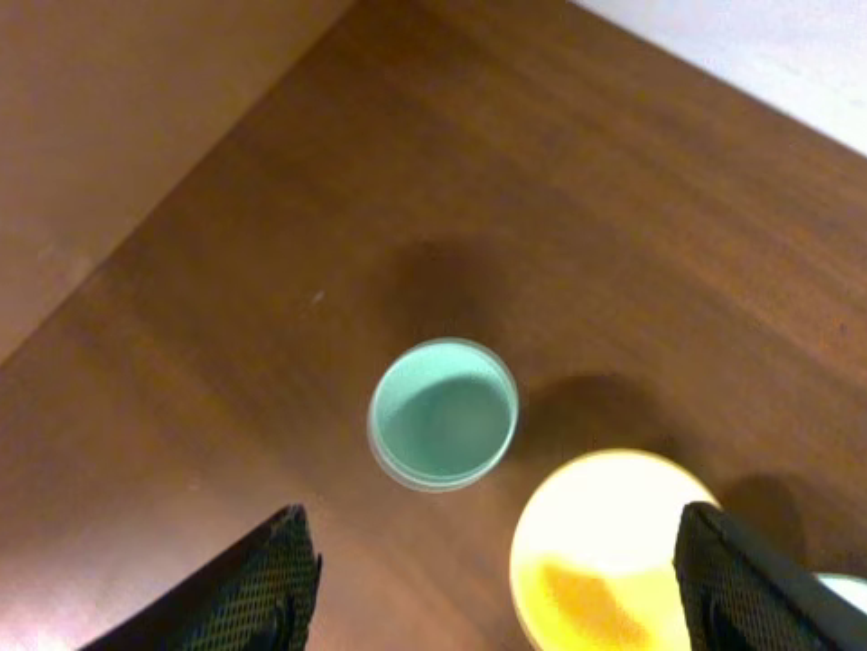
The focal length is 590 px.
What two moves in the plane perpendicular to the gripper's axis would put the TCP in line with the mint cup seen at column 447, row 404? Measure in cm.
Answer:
Left 3.8 cm, down 14.9 cm.
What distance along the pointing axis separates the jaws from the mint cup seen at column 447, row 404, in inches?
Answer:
10.4 in.
